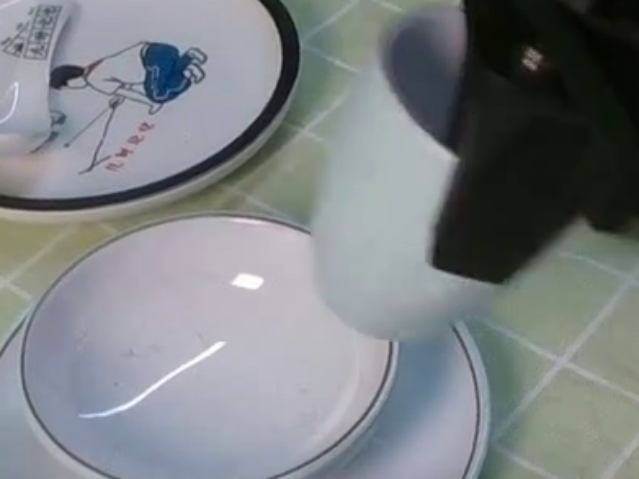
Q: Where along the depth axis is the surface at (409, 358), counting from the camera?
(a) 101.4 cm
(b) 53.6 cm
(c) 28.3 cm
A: b
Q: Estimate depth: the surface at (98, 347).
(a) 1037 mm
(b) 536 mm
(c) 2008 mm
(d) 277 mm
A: b
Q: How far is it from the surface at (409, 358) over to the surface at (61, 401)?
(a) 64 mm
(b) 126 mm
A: b
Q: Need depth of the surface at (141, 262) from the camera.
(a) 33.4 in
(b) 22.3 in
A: b
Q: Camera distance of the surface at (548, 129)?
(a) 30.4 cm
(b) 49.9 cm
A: a
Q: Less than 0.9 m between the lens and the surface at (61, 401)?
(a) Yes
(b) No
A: a
